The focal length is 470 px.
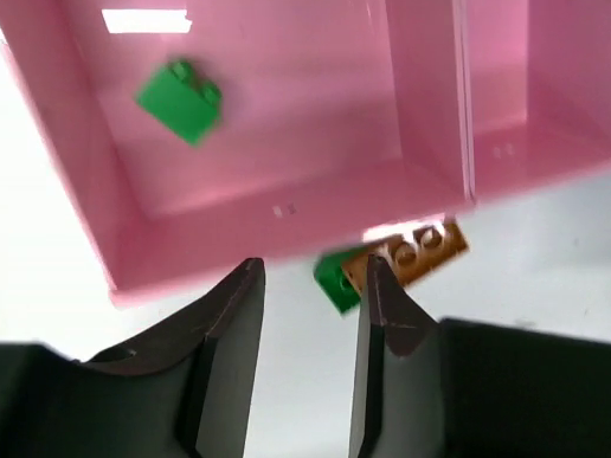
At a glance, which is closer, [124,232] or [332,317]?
[124,232]

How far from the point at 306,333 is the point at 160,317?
3.45 inches

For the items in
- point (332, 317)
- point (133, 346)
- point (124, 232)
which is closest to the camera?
point (133, 346)

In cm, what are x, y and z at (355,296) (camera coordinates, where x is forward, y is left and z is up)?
(25.8, -2.8, -3.7)

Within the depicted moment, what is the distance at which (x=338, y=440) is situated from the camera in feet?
1.10

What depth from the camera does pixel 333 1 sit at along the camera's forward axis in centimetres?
21.3

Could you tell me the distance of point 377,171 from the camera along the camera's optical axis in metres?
0.24

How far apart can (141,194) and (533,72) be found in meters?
0.21

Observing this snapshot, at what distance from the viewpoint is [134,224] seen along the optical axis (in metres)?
0.22

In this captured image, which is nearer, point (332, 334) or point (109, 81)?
point (109, 81)

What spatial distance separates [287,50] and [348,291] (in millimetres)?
128

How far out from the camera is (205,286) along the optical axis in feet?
0.87

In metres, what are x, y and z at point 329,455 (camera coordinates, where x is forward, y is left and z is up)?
(0.340, -0.018, -0.164)

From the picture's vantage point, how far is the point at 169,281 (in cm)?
18.2

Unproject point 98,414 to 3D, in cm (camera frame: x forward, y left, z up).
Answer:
(4.2, 1.9, -1.7)

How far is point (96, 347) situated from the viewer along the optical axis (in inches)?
10.60

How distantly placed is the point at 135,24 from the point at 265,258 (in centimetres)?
12.0

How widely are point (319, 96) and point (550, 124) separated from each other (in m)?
0.12

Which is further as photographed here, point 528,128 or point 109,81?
point 528,128

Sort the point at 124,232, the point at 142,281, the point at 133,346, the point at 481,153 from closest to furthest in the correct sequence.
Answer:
the point at 133,346 → the point at 142,281 → the point at 124,232 → the point at 481,153

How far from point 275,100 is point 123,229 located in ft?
0.31

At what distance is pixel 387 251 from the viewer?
245 mm

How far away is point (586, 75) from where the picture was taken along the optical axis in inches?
7.99
